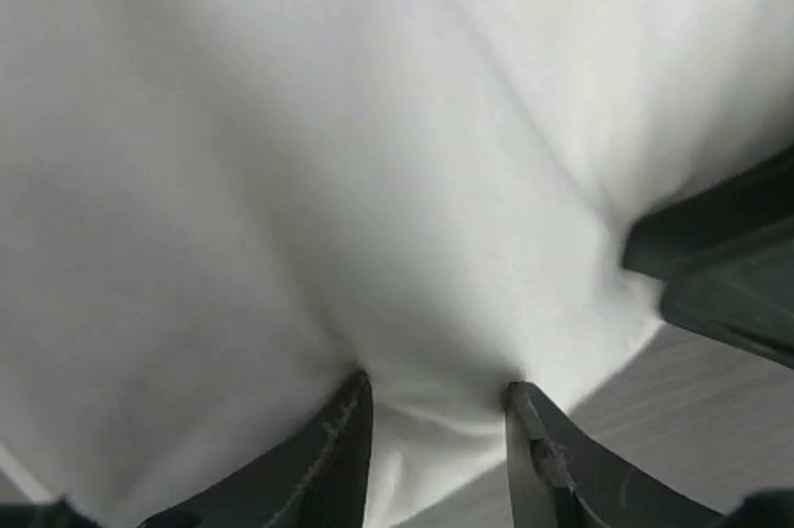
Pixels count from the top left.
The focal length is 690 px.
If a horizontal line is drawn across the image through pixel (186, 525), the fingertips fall above it.
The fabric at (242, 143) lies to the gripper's left.
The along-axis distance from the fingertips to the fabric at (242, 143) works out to 3.2 centimetres.
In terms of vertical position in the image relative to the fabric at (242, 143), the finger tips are further down.
